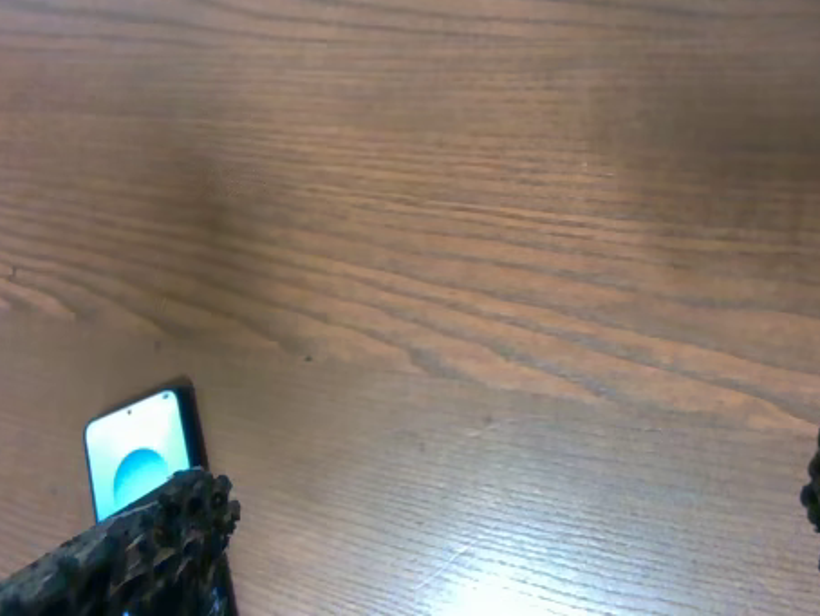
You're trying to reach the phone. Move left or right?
left
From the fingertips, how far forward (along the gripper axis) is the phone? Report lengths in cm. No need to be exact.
20cm
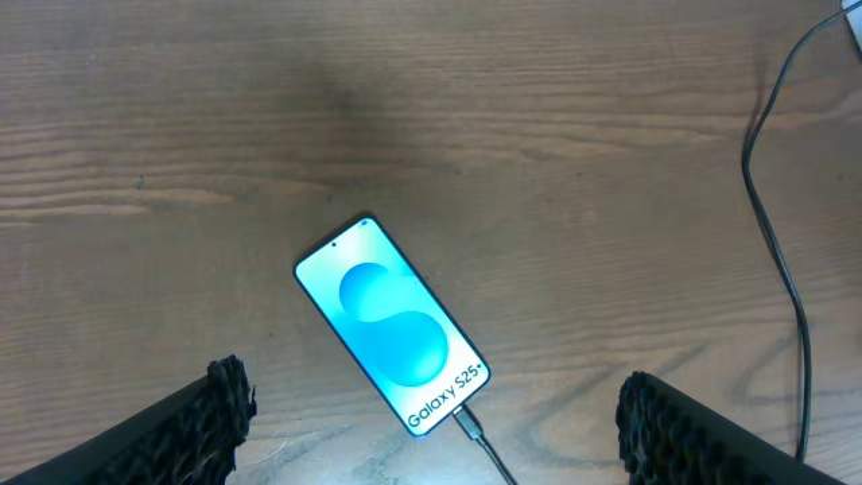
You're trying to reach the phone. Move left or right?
left
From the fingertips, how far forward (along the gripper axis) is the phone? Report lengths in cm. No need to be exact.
18cm
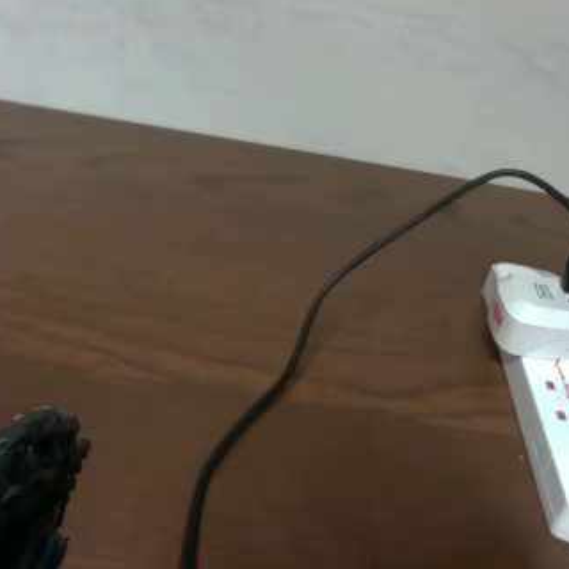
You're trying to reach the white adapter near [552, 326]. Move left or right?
right
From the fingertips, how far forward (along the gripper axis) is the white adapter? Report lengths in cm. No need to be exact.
22cm
